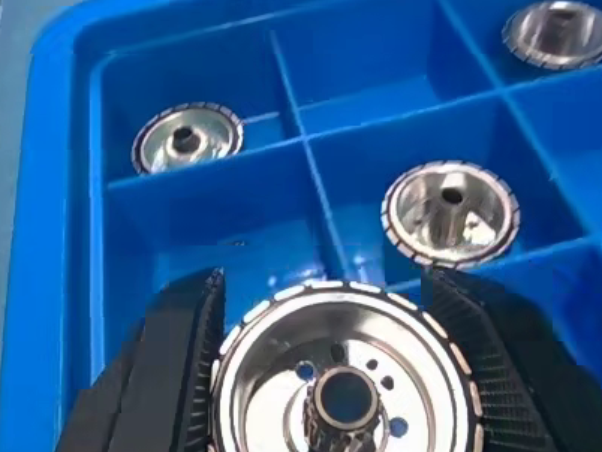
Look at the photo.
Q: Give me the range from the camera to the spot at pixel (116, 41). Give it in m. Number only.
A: 0.179
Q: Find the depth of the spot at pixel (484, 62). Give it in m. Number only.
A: 0.179
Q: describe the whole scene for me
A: A blue plastic tray split into compartments fills most of the view, with a few round shiny metal parts sitting in some of them and other compartments empty. In the foreground, two dark ridged gripper fingers hold another metal part with a hollow center post and a notched rim.
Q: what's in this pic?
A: A gripper with dark ridged fingers is holding a round shiny metal part above a blue divided tray with more similar parts in it.
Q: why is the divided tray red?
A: It isn't red, the divided tray is blue.
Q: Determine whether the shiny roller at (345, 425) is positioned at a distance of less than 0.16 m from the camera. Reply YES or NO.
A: YES
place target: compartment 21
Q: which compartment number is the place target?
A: The place target is compartment 21.
